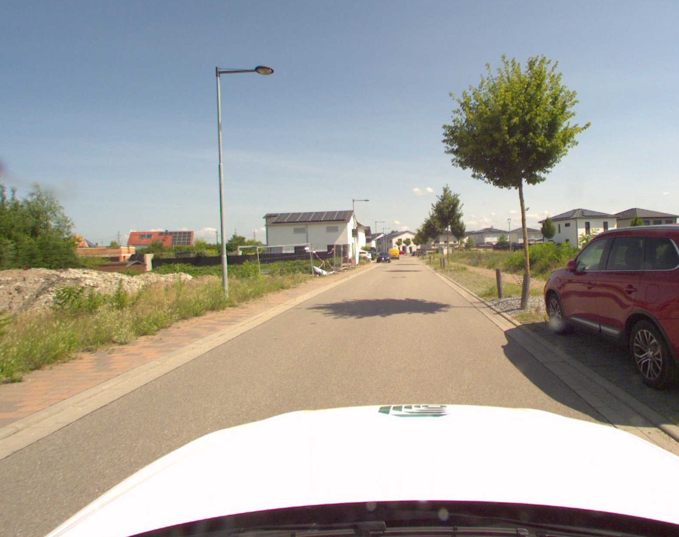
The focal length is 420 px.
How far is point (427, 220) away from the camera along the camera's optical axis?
45.5 metres

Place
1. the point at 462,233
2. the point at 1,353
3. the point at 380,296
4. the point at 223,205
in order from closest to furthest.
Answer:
the point at 1,353
the point at 223,205
the point at 380,296
the point at 462,233

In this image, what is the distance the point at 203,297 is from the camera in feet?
34.8

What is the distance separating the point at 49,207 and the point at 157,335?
48142 millimetres

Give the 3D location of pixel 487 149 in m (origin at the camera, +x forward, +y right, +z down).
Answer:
(9.57, 3.60, -2.83)

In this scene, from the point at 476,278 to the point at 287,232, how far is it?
139ft

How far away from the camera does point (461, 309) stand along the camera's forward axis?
986 cm

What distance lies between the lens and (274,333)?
801 centimetres

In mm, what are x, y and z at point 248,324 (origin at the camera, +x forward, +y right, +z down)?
(9176, -1791, 1116)

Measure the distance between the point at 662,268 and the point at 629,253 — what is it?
121cm

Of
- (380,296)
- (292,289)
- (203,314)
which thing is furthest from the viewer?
(292,289)

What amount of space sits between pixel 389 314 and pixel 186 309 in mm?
4795

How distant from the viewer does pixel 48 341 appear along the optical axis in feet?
24.2

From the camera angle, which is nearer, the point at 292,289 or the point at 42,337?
the point at 42,337

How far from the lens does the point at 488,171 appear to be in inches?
422

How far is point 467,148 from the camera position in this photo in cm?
938

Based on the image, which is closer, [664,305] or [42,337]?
[664,305]

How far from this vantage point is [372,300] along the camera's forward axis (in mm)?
12358

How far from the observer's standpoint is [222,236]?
39.6 ft

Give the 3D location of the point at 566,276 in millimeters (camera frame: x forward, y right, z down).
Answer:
(5880, 3432, 133)

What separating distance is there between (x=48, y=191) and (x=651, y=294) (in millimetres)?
55477

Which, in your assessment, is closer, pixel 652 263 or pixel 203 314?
pixel 652 263

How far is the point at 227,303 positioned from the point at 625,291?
9.33 meters
